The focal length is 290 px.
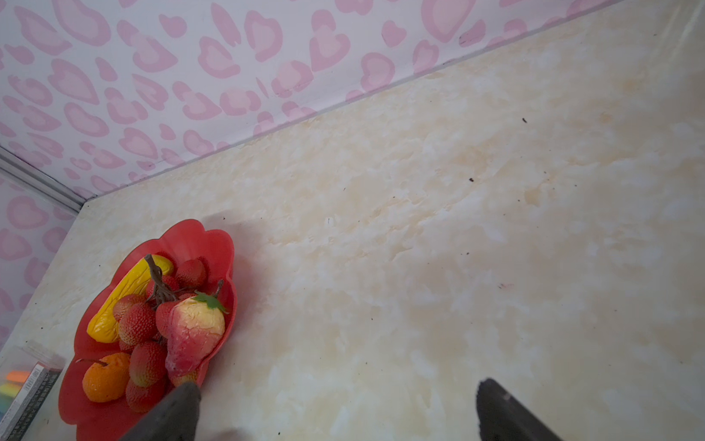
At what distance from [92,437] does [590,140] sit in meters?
0.58

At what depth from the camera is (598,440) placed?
0.640 ft

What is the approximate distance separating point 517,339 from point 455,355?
5.0 centimetres

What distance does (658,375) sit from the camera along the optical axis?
20.4 cm

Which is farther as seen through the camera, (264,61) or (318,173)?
(264,61)

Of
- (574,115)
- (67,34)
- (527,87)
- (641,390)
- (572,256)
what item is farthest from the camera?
(67,34)

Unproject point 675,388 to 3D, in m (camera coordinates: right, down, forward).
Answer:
(0.211, 0.103, 0.198)

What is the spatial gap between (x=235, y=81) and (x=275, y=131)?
0.322 feet

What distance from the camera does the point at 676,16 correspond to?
0.35 metres

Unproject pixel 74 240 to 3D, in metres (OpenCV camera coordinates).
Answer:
(-0.595, 0.040, 0.577)

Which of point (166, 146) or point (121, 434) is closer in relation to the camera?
point (121, 434)

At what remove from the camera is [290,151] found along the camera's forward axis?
473 millimetres

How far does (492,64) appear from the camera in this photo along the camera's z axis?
0.42 m

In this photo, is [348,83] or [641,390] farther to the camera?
[348,83]

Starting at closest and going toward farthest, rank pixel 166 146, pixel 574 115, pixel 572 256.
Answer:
1. pixel 572 256
2. pixel 574 115
3. pixel 166 146

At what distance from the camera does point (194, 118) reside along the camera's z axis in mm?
538

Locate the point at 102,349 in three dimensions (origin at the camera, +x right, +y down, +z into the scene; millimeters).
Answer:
(-321, 155, 343)

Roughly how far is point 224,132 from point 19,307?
0.57 m

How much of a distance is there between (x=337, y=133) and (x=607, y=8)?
372 mm

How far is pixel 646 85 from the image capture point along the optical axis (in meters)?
0.32

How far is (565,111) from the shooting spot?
13.27 inches

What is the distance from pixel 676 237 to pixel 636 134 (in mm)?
106

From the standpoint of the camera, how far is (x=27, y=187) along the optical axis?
2.012 ft
